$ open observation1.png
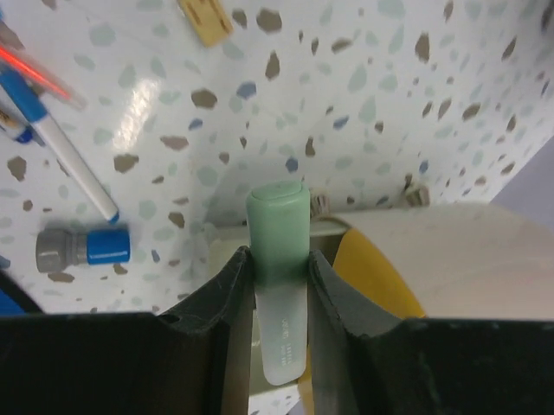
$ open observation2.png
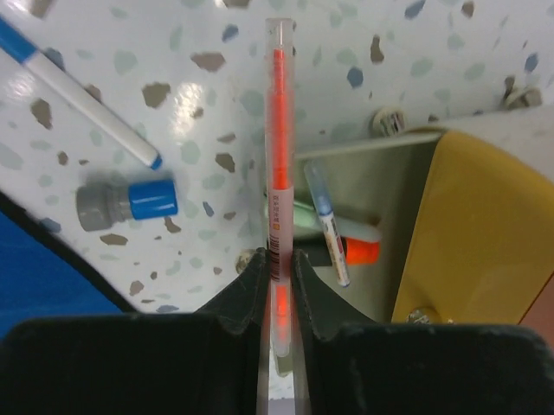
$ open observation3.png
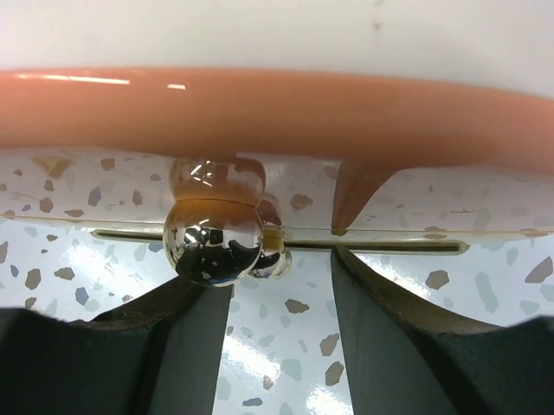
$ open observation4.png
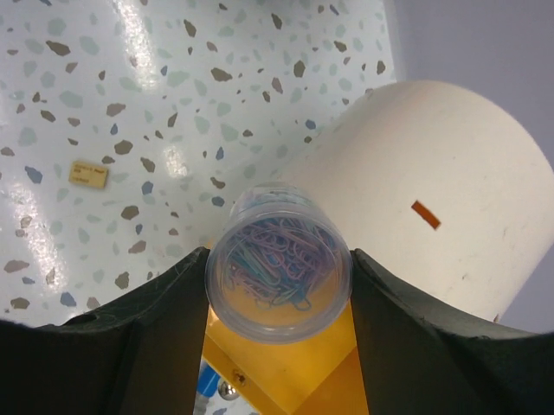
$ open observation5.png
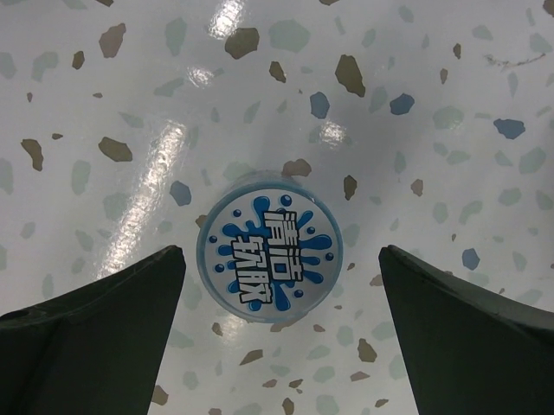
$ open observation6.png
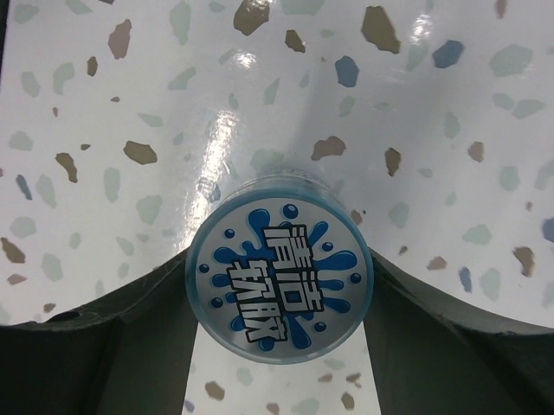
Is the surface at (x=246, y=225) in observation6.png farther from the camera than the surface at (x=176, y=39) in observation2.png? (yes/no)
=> No.
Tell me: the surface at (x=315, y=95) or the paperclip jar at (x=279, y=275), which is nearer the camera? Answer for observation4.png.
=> The paperclip jar at (x=279, y=275).
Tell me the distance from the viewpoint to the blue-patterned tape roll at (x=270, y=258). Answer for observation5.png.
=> Approx. 148 mm.
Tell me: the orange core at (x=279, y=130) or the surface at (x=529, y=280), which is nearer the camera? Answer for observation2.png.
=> The orange core at (x=279, y=130).
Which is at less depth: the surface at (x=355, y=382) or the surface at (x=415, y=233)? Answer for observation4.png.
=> The surface at (x=415, y=233).
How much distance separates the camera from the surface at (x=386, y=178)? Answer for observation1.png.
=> Approx. 363 mm.
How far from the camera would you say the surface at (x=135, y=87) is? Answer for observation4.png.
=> Approx. 365 mm.
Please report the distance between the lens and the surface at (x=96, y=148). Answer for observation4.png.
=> Approx. 357 mm.
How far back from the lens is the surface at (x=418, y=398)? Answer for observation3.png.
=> Approx. 61 mm.
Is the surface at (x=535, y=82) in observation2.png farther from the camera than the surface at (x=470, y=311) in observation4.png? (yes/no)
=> Yes.
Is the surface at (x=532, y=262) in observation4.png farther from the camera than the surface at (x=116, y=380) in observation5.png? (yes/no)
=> Yes.
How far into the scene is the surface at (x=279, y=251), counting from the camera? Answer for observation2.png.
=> Approx. 130 mm.
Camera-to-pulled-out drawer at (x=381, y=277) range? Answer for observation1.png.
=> Approx. 211 mm.
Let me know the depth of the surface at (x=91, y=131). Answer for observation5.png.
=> Approx. 199 mm.
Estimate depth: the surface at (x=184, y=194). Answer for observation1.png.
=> Approx. 292 mm.
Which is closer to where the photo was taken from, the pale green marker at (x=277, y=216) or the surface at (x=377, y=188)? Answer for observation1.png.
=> The pale green marker at (x=277, y=216).
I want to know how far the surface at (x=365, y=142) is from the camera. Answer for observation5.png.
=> Approx. 212 mm.
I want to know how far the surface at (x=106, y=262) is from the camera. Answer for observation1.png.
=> Approx. 276 mm.
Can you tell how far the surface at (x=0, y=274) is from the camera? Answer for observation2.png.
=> Approx. 262 mm.
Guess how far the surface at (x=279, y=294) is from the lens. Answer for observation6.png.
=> Approx. 115 mm.
